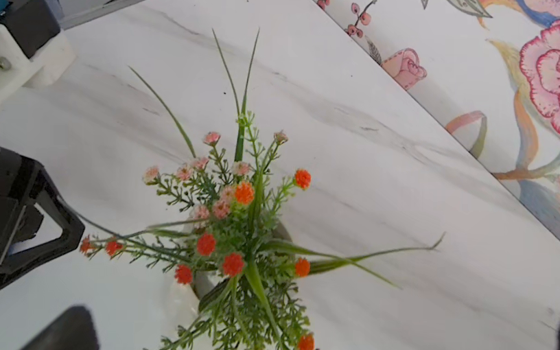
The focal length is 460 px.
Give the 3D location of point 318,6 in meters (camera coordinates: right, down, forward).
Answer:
(0.054, -0.218, 0.606)

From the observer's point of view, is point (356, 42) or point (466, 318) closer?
point (466, 318)

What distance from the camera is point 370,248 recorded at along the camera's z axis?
1.452 feet

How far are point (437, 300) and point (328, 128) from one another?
18.7cm

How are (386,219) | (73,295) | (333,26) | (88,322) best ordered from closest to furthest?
(88,322) < (73,295) < (386,219) < (333,26)

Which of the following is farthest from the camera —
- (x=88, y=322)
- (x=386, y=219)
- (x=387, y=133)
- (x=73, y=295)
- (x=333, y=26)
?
(x=333, y=26)

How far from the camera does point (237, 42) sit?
51.9cm

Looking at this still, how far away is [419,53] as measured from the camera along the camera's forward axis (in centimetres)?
52.5

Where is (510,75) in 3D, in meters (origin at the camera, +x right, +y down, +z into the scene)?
(0.243, -0.097, 0.457)

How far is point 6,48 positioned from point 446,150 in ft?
1.432

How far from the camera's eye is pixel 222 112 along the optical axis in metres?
0.472

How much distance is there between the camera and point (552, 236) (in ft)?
1.636

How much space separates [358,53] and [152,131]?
26.7cm

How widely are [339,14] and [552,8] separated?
0.876 feet

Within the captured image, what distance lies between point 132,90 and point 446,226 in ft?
1.108

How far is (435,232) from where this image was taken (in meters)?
0.466

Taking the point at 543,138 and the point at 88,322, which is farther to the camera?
the point at 543,138

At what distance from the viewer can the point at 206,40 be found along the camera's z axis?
1.671 feet

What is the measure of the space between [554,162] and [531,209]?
69 mm

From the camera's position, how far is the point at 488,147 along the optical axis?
52.0 centimetres

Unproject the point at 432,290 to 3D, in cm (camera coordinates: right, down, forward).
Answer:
(14.2, 9.5, 43.8)

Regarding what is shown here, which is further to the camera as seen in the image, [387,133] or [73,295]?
[387,133]

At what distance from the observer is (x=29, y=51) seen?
241 mm
